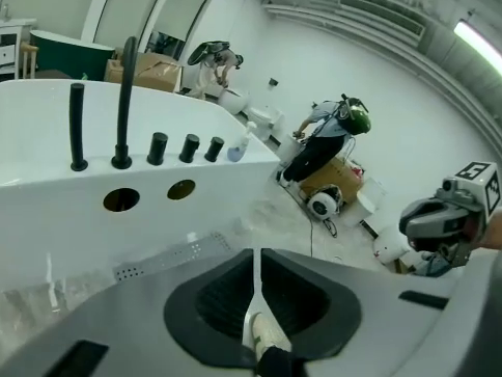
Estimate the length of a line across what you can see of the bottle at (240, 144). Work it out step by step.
Actual size ≈ 16.4 cm
Edges: (230, 160), (255, 124)
Apparent size = √((255 - 230)² + (160 - 124)²) = 44 px
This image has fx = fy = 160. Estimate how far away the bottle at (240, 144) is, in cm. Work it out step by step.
Distance = focal length × actual size / apparent size = 160 × 16.4 / 44 = 59.6 cm
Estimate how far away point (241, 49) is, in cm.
300.7
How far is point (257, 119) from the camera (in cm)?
260.0
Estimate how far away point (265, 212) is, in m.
1.388
